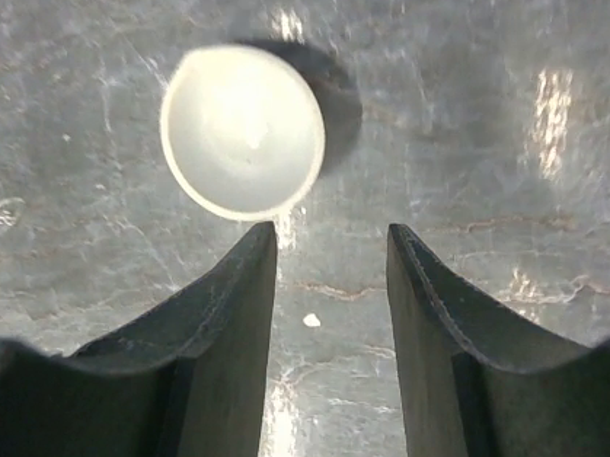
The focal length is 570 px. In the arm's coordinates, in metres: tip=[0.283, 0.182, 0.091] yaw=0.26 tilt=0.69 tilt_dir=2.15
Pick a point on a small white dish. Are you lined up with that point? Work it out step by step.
Small white dish: pixel (243, 130)
Spot straight below the gripper: (384, 169)
Error right in the picture ≈ -0.050 m
Error up in the picture ≈ 0.017 m
Picture right, in the arm's axes = (cos(yaw), sin(yaw)) = (cos(0.26), sin(0.26)) = (0.966, 0.257)
Picture up, in the arm's axes = (-sin(yaw), cos(yaw)) = (-0.257, 0.966)
Move = error right × picture right + error up × picture up = -0.050 × (0.966, 0.257) + 0.017 × (-0.257, 0.966) = (-0.053, 0.004) m
Goal = tip + move = (0.283, 0.182) + (-0.053, 0.004) = (0.230, 0.186) m
Length of the move = √((-0.053)² + 0.004²) = 0.053 m
Lined up (within 0.02 m)? 0.053 ≥ 0.02, so no
